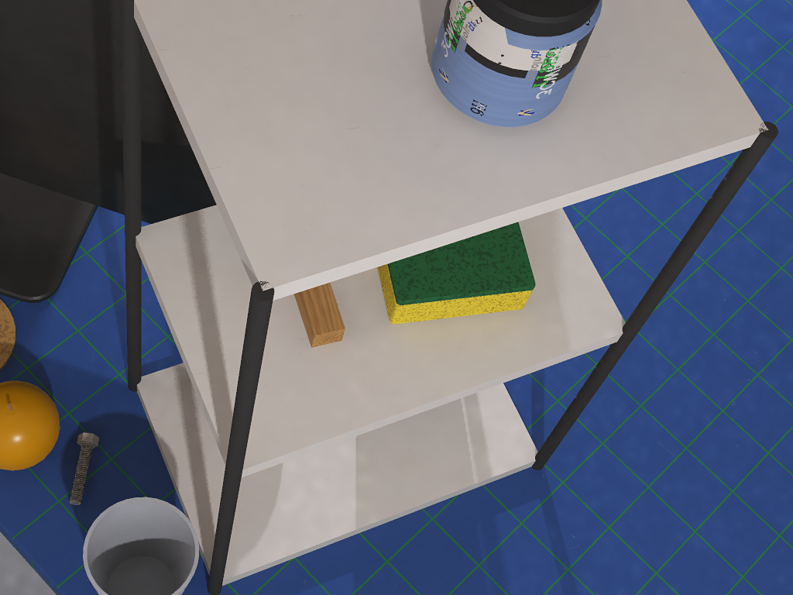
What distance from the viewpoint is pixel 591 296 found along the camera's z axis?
3.483 feet

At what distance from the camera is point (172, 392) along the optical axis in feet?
4.13

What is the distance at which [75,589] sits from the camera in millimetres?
1181

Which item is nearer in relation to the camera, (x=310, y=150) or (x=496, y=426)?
(x=310, y=150)

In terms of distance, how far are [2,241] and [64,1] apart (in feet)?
1.14

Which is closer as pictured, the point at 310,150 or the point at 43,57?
the point at 310,150

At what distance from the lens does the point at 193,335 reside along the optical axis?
39.18 inches

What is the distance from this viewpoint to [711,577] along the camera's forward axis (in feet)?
4.19

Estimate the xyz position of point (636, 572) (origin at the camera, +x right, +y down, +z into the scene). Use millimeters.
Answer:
(215, 247, 1266)

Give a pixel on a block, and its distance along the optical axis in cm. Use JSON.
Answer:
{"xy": [320, 315], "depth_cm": 99.6}

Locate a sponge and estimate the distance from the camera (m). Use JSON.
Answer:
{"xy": [460, 278], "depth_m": 1.007}

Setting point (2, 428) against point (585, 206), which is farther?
point (585, 206)

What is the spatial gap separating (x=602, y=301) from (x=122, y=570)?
46.5 cm

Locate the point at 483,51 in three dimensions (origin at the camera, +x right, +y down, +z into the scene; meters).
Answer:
(0.045, -0.128, 0.735)

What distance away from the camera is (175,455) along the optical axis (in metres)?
1.23

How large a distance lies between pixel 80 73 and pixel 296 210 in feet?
1.38

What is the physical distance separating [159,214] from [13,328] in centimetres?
17.1

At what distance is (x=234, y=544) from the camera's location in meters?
1.20

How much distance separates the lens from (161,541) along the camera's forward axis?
3.833 ft
